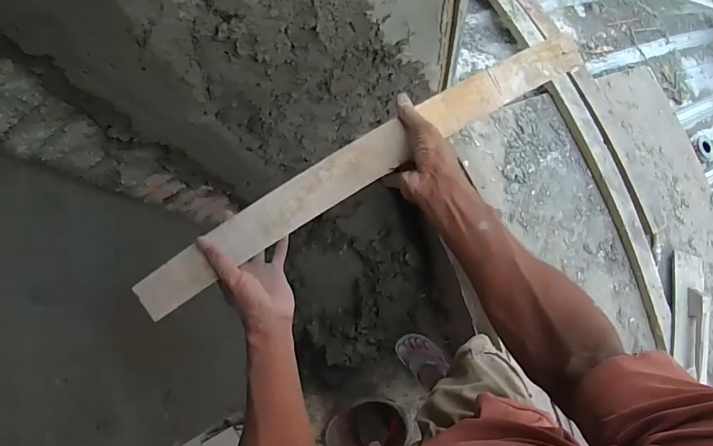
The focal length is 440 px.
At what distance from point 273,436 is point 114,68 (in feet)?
1.54

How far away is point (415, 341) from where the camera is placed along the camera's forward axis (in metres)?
1.31

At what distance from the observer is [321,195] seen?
531 millimetres

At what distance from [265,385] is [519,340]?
27.2 centimetres

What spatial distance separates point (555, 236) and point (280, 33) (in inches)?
30.88

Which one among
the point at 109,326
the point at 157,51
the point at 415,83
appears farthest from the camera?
the point at 415,83

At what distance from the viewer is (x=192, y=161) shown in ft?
2.60

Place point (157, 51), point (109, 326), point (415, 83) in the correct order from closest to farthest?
point (157, 51), point (109, 326), point (415, 83)

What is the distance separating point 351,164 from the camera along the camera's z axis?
1.761ft

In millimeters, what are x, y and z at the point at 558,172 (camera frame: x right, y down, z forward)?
(522, -144, 1062)

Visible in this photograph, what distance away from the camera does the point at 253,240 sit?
52.0 centimetres

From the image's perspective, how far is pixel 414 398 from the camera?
51.30 inches

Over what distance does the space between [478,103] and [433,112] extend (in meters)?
0.07

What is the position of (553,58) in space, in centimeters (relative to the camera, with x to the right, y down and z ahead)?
(28.7, -24.6, 57.1)

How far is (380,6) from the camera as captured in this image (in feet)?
2.07

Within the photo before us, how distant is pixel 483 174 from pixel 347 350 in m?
0.65

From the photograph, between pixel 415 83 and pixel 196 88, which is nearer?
pixel 196 88

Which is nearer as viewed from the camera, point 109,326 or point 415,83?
point 109,326

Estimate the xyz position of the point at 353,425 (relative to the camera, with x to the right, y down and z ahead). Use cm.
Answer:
(-0.1, 61.7, 126.0)

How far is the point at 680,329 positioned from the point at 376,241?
3.069 feet

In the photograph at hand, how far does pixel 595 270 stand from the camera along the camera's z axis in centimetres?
100.2

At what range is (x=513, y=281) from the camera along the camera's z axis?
0.41 metres

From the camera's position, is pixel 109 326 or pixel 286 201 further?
pixel 109 326
